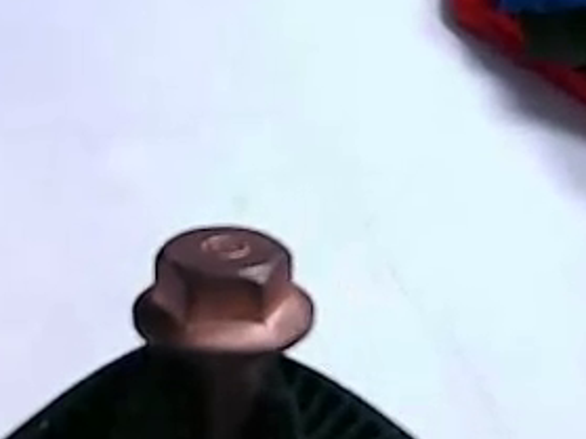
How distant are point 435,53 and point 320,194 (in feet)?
0.430

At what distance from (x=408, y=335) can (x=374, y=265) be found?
0.036 m

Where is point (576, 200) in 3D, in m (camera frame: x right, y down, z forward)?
(0.134, -0.009, 0.454)

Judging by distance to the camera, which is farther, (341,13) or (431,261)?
(341,13)

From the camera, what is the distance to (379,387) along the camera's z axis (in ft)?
1.173

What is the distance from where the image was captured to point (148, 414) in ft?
0.377

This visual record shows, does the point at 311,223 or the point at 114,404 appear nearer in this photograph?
the point at 114,404

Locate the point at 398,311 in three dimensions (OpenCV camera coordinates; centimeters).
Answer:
(4.2, 3.7, 38.5)

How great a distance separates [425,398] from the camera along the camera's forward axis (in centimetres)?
35.7

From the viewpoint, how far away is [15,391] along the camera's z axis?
32.5 cm

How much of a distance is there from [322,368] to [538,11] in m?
0.245

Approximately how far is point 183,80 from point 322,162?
3.03 inches

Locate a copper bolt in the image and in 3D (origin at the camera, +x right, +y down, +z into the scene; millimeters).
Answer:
[225,299], at (-8, 10, 118)

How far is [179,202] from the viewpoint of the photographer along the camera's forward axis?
1.300 ft

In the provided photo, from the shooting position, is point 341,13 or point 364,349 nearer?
point 364,349

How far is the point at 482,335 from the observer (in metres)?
0.385

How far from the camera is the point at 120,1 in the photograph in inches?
18.43

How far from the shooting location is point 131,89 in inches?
16.99
